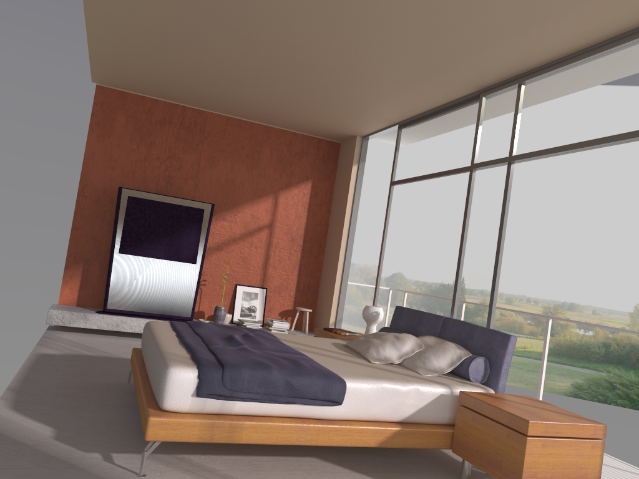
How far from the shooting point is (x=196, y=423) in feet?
9.74

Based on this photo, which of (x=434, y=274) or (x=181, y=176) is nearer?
(x=181, y=176)

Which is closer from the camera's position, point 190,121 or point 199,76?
point 199,76

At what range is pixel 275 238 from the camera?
804cm

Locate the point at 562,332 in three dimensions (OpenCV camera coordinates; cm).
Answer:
(975, 372, 2220)

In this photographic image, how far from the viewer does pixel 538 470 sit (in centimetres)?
297

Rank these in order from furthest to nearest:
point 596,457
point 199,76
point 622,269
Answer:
point 622,269 → point 199,76 → point 596,457

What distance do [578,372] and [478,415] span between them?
833 inches

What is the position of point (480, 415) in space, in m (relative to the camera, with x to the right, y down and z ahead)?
(0.96, 1.05, 3.31)

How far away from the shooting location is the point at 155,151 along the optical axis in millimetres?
7438

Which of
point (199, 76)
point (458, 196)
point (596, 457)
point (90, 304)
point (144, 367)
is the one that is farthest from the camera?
point (458, 196)

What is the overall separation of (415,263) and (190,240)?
59.5ft

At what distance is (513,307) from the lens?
2286cm

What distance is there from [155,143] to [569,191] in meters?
19.7

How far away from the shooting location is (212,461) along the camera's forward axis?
127 inches

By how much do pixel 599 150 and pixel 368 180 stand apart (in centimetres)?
962

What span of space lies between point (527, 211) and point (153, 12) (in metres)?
20.9

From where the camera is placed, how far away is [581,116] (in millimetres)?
22782

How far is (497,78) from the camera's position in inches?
199

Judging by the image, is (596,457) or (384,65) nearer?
(596,457)

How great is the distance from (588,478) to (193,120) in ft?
20.7

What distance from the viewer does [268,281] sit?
315 inches

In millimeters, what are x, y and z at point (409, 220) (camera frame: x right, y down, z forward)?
(3979, -846, 24588)
